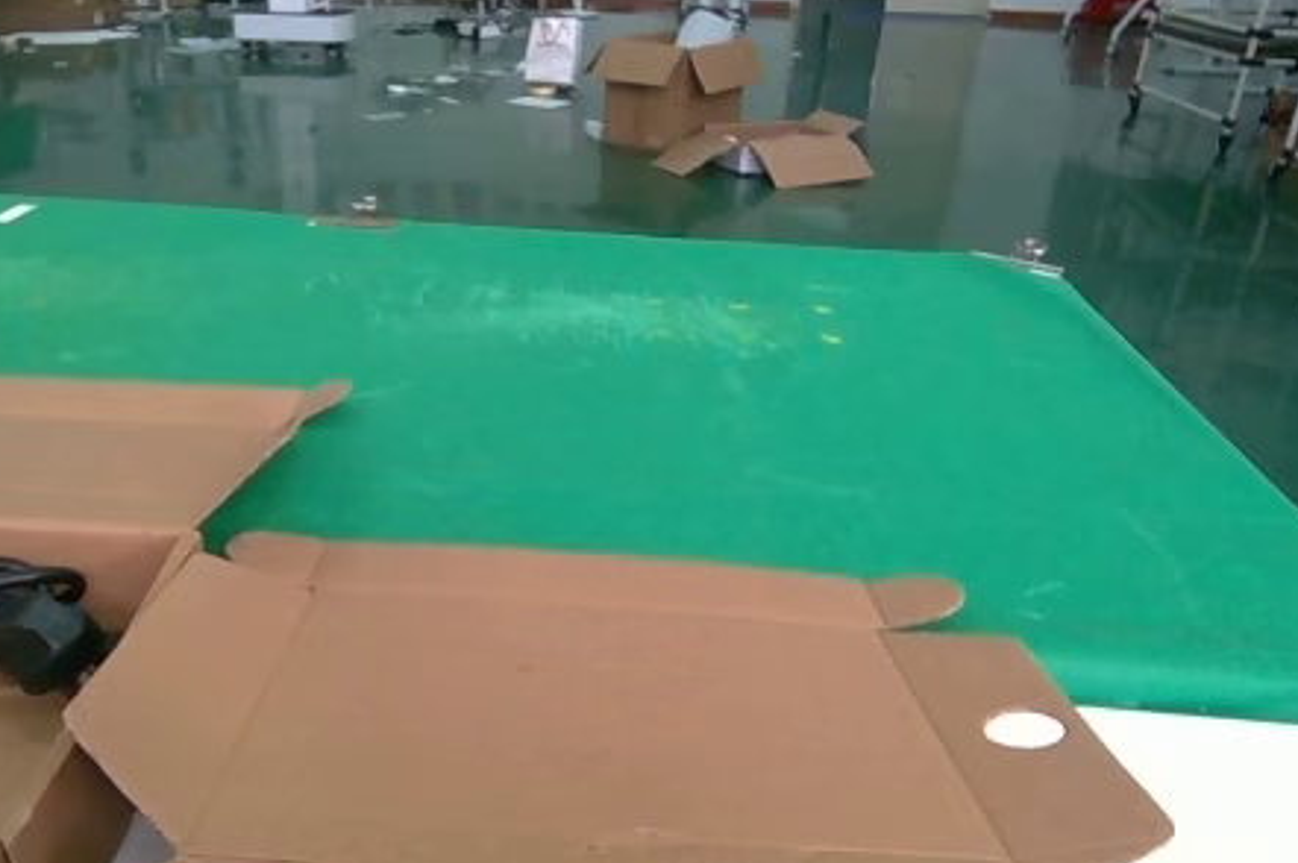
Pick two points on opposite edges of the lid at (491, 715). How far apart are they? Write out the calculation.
Real size ~ 31.4 cm
Edges: (88, 688), (1110, 758)
Apparent size = sqrt((1110 - 88)**2 + (758 - 688)**2) = 1024 px
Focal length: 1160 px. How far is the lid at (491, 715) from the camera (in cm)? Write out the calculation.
Depth = focal length * real size / apparent size = 1160 * 31.4 / 1024 = 35.6 cm
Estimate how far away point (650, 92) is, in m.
3.553
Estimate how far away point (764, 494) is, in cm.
56.5
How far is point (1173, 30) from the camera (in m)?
3.939
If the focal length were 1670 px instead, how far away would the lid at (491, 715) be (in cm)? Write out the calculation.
Depth = focal length * real size / apparent size = 1670 * 31.4 / 1024 = 51.2 cm
